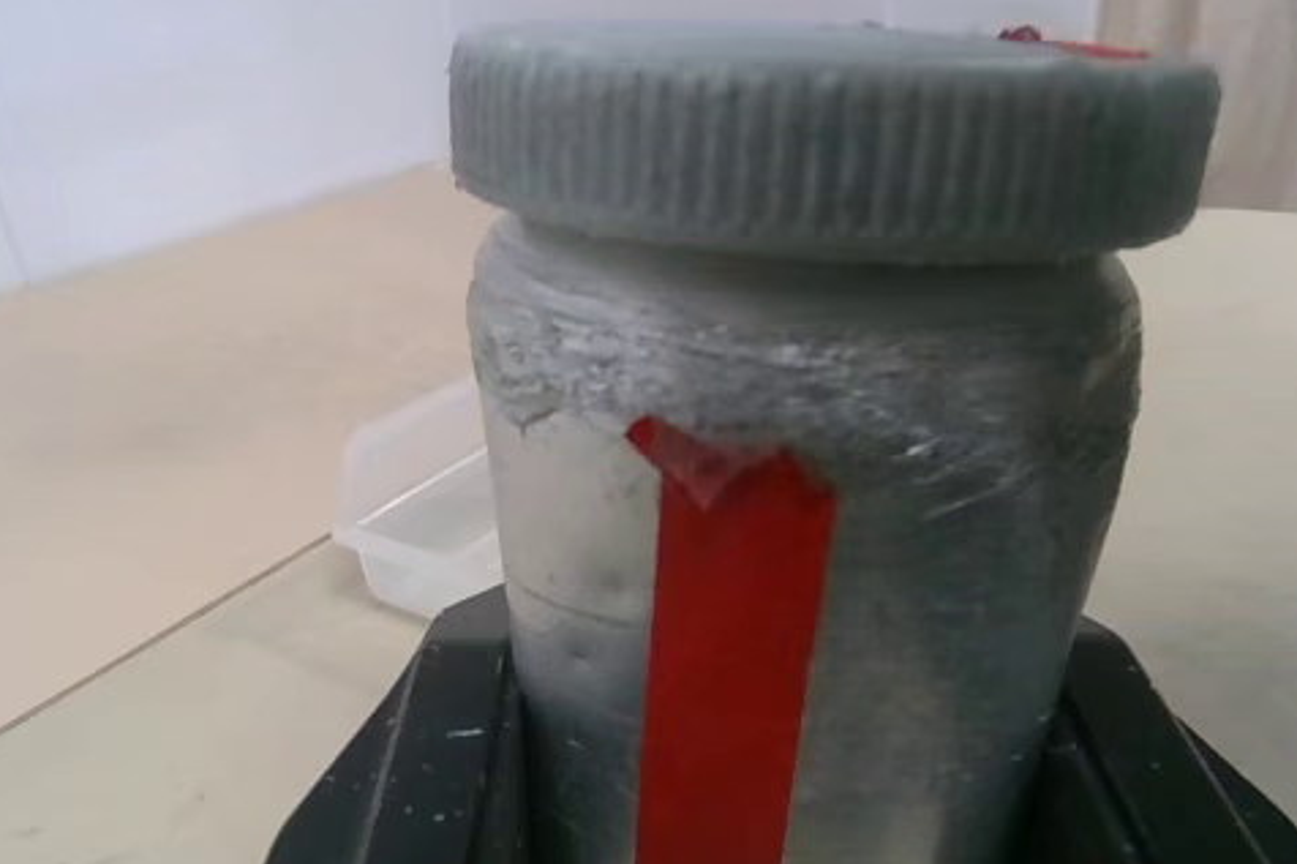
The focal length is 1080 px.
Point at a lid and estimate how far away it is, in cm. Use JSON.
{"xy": [1072, 153], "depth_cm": 5.4}
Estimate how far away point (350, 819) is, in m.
0.06
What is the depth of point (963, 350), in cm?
5.7
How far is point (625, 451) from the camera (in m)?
0.06
